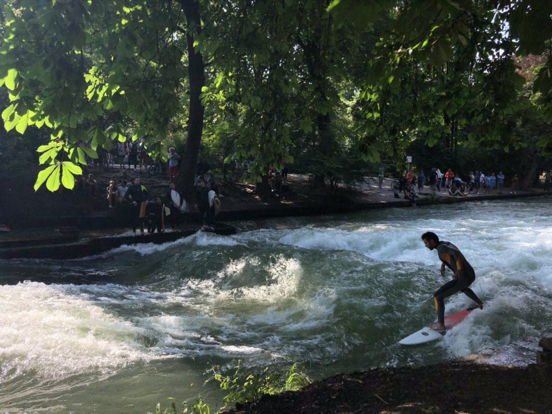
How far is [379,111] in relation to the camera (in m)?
7.79

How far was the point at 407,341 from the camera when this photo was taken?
22.8ft

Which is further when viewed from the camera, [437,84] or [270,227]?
[270,227]

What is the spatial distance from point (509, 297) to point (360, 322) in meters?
2.72

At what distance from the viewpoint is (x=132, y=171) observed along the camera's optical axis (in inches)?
961

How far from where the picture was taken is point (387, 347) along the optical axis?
7145 mm

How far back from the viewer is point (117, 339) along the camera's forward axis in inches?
274

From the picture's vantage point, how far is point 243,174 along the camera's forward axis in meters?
7.92

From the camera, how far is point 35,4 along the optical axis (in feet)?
15.7

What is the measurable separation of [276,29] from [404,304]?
5.15m

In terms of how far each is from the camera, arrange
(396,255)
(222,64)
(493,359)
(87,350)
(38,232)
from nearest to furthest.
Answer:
(493,359), (87,350), (222,64), (396,255), (38,232)

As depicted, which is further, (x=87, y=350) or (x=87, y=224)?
(x=87, y=224)

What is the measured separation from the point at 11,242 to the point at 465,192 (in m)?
28.2

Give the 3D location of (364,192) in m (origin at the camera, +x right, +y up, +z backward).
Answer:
(5.16, 0.84, -28.80)

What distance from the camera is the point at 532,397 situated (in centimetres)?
409

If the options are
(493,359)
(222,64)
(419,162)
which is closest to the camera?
(493,359)

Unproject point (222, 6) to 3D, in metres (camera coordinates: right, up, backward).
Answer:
(-0.90, 3.40, -8.34)

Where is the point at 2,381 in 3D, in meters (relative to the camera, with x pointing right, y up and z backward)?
(-3.17, -2.03, -5.70)

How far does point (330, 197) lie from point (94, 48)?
1740 cm

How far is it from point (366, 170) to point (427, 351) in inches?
732

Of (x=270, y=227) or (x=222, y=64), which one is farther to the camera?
(x=270, y=227)

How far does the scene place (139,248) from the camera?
14.7 m

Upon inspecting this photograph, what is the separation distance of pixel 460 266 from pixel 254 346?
3221 mm
